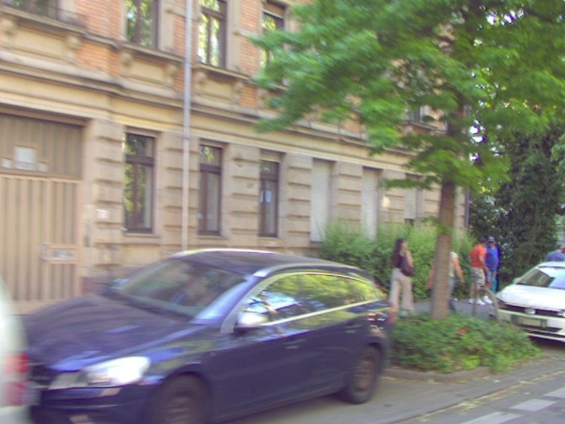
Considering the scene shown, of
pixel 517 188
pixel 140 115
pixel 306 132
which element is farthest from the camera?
pixel 517 188

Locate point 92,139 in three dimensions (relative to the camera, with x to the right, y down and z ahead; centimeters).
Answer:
(-353, -132, 1188)

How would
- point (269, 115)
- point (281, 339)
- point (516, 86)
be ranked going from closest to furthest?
1. point (281, 339)
2. point (269, 115)
3. point (516, 86)

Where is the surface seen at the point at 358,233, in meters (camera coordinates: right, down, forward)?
(1.83, 0.53, 16.94)

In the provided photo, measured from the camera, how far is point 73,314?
5.18 metres

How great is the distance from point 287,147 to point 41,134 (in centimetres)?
668

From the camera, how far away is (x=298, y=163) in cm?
1667

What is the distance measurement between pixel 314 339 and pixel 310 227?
421 inches

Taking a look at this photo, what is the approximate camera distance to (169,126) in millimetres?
13393

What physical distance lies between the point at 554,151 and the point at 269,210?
1408 cm

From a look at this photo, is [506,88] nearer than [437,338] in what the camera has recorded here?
No

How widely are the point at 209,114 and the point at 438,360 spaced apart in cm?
767

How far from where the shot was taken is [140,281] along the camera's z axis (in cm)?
622

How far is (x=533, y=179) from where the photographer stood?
26777mm

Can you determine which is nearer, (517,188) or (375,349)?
(375,349)

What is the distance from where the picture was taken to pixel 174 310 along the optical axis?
5.60 meters

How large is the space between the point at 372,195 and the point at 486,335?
33.4 feet

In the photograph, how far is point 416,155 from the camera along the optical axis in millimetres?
11436

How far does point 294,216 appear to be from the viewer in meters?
16.5

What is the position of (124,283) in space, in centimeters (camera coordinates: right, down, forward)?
(-156, 68, 631)

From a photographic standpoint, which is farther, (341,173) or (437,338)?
(341,173)

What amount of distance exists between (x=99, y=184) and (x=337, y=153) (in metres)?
7.81

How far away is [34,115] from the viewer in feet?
36.9
